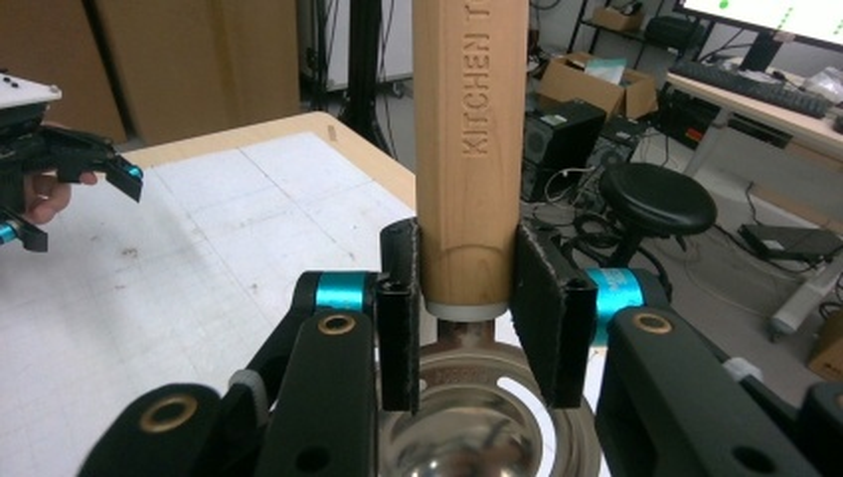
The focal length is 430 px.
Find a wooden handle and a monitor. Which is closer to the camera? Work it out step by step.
Wooden handle: at (470, 32), depth ≈ 8.4 cm
Monitor: at (786, 20), depth ≈ 134.1 cm
Depths: 8.4 < 134.1
Closer: wooden handle
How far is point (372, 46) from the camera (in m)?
1.430
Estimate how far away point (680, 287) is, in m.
1.620
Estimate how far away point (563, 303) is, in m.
0.072
